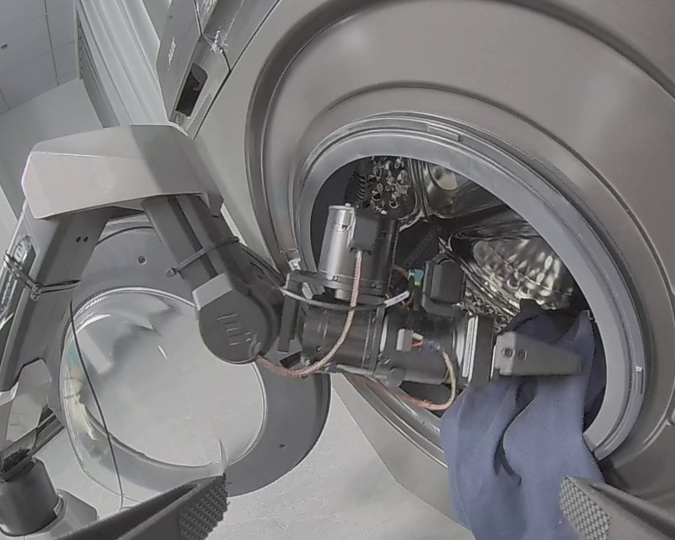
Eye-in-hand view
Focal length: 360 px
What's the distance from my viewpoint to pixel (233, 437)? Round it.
49 cm or so.

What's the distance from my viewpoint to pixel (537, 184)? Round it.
14 cm or so.

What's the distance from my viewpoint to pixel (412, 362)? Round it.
24 cm or so.

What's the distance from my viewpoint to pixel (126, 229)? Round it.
39 cm or so.

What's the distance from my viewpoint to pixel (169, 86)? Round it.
39 cm or so.

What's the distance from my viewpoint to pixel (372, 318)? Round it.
25 cm or so.

